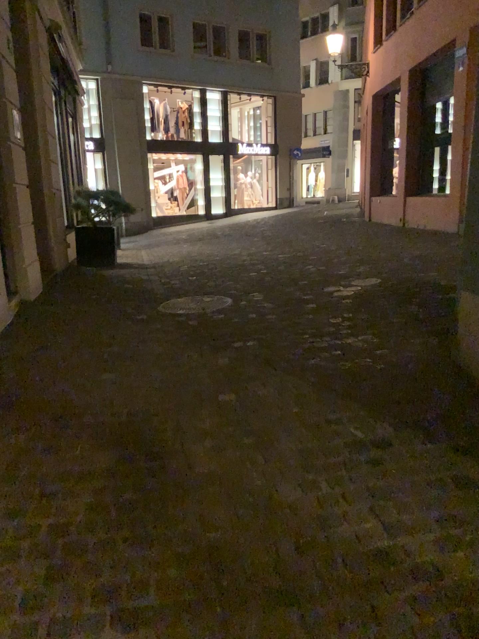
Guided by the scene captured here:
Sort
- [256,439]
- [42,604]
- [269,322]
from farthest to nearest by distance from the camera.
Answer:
[269,322]
[256,439]
[42,604]

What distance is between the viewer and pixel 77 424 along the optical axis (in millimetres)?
2605

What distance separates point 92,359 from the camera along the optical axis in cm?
347

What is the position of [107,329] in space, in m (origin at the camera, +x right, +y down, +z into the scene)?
(-1.02, 0.13, 4.11)

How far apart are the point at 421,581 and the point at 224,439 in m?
1.07

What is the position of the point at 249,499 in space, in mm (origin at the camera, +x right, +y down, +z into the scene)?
(43, 729, 2074)

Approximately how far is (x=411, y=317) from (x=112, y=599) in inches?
118

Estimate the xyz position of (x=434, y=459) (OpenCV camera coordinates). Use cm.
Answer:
(84, 63, 227)

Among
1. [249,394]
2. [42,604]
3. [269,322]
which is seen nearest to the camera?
[42,604]

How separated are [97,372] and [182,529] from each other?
1.55 meters

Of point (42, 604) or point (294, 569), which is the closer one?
point (42, 604)

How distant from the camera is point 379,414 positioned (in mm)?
2629

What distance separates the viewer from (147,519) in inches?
77.0

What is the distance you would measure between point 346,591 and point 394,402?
126cm

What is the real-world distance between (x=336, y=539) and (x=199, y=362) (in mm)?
1731

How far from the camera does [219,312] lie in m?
4.52

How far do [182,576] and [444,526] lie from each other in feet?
3.07

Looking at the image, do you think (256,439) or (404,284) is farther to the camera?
(404,284)

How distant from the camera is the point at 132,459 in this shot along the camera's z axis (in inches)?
91.5

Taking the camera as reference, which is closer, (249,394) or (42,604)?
(42,604)

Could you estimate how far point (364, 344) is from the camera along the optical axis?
349 cm

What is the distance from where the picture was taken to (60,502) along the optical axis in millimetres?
2031

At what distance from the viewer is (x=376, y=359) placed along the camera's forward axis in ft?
10.6
